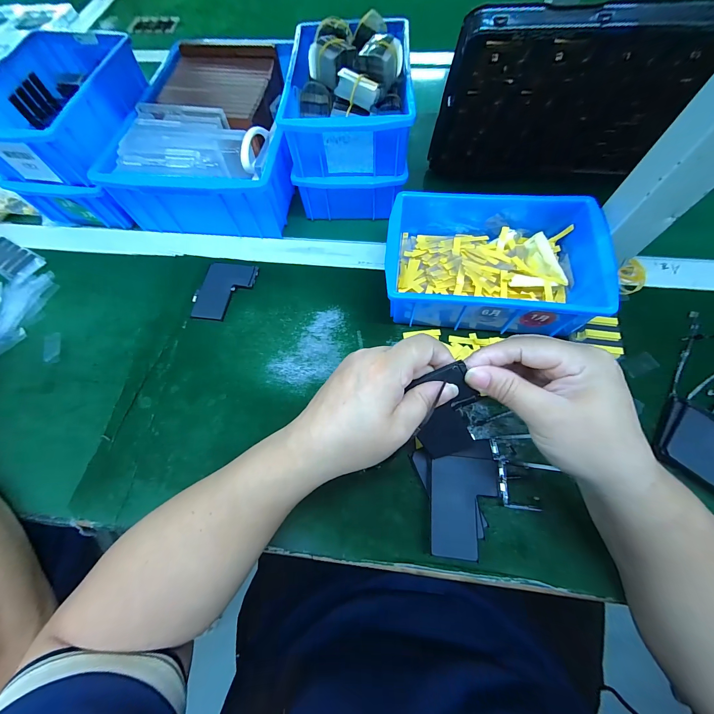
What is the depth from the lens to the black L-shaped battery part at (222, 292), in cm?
35.6
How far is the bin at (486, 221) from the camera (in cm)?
32.0
